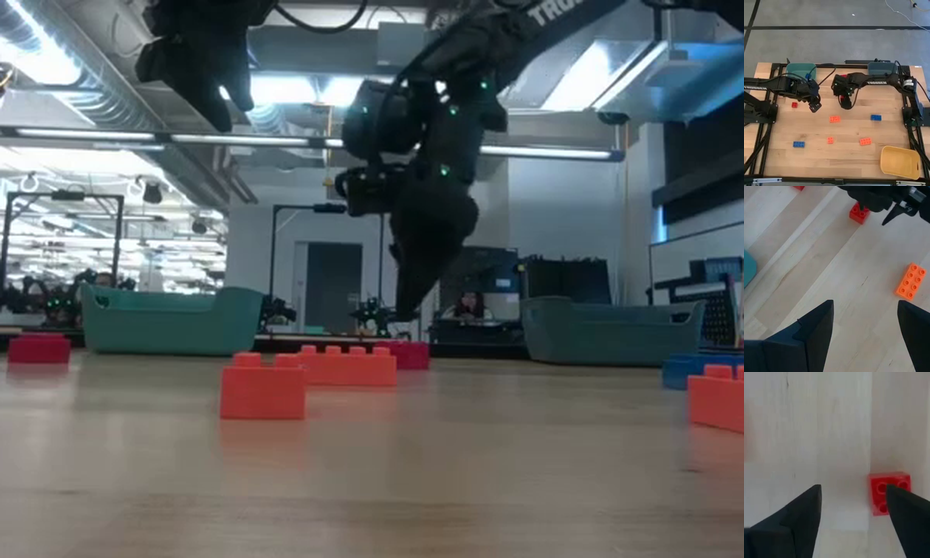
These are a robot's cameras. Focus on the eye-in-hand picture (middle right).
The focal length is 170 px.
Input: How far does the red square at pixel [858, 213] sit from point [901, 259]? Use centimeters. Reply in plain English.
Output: They're about 12 cm apart.
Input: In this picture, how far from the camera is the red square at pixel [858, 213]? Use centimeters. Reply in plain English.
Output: The camera is 32 cm from the red square at pixel [858, 213].
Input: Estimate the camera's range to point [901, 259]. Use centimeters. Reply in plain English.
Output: Maybe 32 cm.
